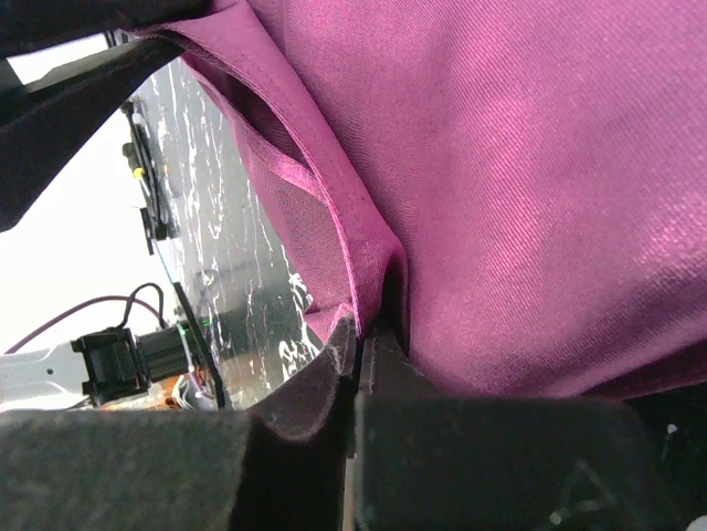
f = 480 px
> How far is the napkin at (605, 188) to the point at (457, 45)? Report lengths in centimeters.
4.2 cm
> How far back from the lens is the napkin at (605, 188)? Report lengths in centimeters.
7.3 cm
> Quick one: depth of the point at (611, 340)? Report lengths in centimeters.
7.7 cm
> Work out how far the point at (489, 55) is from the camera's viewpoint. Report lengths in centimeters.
8.7 cm
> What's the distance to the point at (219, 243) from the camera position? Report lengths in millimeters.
360 mm
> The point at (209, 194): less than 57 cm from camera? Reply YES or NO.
YES
